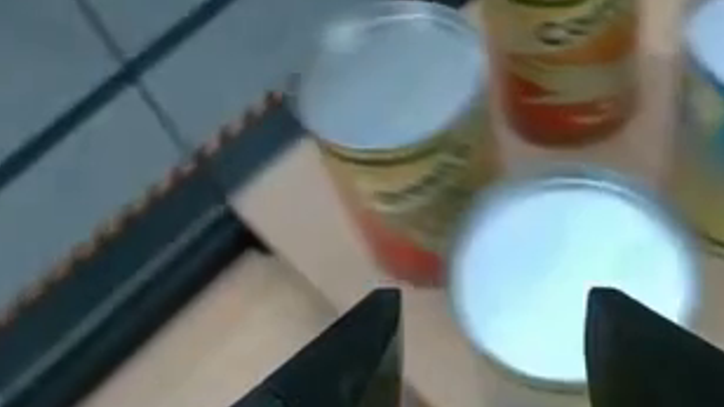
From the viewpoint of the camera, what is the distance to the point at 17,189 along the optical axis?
1.810 meters

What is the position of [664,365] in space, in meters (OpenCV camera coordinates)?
(0.032, 0.017, 0.078)

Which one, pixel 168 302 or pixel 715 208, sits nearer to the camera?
pixel 715 208

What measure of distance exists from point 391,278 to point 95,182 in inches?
61.09

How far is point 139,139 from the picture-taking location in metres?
1.804

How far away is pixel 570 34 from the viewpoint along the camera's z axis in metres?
0.290

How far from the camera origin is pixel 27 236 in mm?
1717

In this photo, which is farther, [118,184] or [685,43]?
[118,184]

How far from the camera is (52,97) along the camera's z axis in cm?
193.9

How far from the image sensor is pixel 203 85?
71.94 inches

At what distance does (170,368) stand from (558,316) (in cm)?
24.5

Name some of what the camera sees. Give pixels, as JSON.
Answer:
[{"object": "white-topped can", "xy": [570, 314]}]

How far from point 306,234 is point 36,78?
1847mm

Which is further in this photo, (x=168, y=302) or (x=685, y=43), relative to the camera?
(x=168, y=302)

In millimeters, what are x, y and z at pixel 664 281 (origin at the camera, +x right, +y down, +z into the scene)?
(82, 21, 201)

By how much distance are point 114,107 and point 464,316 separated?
1810mm

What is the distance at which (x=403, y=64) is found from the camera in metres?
0.271

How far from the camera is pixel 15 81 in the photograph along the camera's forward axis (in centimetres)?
200.8
